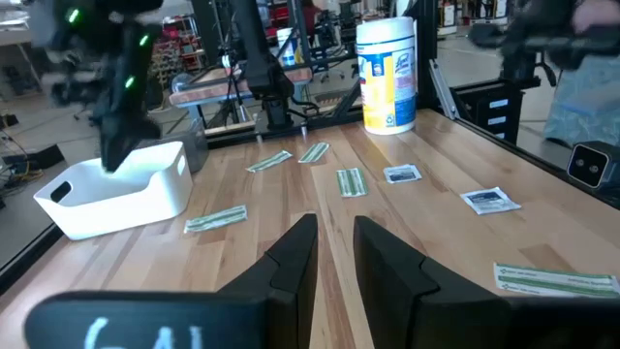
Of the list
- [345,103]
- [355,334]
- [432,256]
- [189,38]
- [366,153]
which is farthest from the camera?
[189,38]

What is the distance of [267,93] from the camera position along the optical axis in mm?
703

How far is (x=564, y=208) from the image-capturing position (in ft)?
1.157

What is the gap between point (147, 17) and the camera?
1.337ft

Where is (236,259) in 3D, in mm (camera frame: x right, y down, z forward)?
(-90, 97, 373)

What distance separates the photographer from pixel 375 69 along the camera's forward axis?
0.586 metres

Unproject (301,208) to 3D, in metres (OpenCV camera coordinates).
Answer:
(-0.015, 0.045, 0.450)

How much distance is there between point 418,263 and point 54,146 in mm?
4661

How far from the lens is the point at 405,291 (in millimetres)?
65

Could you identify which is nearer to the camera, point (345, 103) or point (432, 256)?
point (432, 256)

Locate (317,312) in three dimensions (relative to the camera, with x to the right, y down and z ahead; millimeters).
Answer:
(5, 123, 286)

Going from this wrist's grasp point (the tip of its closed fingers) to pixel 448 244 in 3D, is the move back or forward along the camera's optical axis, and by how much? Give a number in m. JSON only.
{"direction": "forward", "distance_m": 0.226}

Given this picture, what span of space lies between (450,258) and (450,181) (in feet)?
0.524

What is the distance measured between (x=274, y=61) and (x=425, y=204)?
1.471ft

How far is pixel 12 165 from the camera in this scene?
3.478 metres

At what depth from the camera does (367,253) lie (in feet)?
0.288

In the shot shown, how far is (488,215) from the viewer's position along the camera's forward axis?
1.204 feet

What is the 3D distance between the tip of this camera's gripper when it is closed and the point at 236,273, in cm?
27.4

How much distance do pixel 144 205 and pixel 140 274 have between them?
117mm

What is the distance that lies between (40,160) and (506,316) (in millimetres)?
4691

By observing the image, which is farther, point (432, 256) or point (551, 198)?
point (551, 198)

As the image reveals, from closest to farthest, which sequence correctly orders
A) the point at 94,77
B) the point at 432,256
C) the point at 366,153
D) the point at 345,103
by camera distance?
the point at 432,256 → the point at 94,77 → the point at 366,153 → the point at 345,103

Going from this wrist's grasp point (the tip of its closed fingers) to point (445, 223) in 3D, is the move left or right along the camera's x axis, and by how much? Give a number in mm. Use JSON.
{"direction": "right", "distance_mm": 146}

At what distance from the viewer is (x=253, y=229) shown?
42.4 centimetres

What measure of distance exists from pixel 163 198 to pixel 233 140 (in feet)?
1.023

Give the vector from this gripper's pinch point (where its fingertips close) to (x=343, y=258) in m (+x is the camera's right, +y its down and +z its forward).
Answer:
(0.024, 0.069, 0.235)
